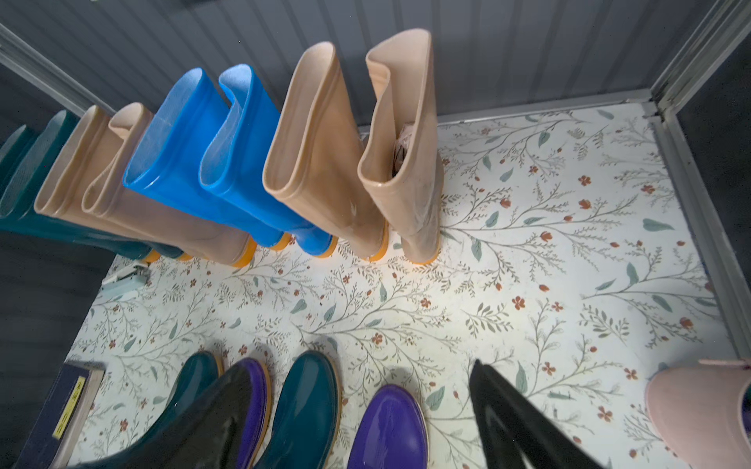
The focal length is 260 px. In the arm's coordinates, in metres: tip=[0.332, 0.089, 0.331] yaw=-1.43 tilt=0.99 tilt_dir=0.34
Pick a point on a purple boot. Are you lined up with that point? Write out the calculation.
Purple boot: pixel (389, 445)
Going straight down, the gripper lands at: (428, 382)
Error right in the picture ≈ -0.049 m
Error up in the picture ≈ -0.063 m
Picture right, in the arm's axes = (cos(yaw), sin(yaw)) = (cos(-1.43), sin(-1.43)) = (0.140, -0.990)
Picture up, in the arm's axes = (-sin(yaw), cos(yaw)) = (0.990, 0.140)
Move = error right × picture right + error up × picture up = -0.049 × (0.140, -0.990) + (-0.063) × (0.990, 0.140) = (-0.069, 0.040) m
New position = tip + move = (0.332, 0.089) + (-0.069, 0.040) = (0.263, 0.129) m
Length of the move = √((-0.069)² + 0.040²) = 0.080 m
Lined up (within 0.02 m)? 0.080 ≥ 0.02, so no
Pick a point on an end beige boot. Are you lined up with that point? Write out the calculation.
End beige boot: pixel (95, 184)
Going straight down, the gripper lands at: (428, 382)
Error right in the picture ≈ -0.344 m
Error up in the picture ≈ 0.185 m
Picture right, in the arm's axes = (cos(yaw), sin(yaw)) = (cos(-1.43), sin(-1.43)) = (0.140, -0.990)
Picture up, in the arm's axes = (-sin(yaw), cos(yaw)) = (0.990, 0.140)
Move = error right × picture right + error up × picture up = -0.344 × (0.140, -0.990) + 0.185 × (0.990, 0.140) = (0.135, 0.366) m
New position = tip + move = (0.332, 0.089) + (0.135, 0.366) = (0.467, 0.455) m
Length of the move = √(0.135² + 0.366²) = 0.390 m
Lined up (within 0.02 m)? 0.390 ≥ 0.02, so no
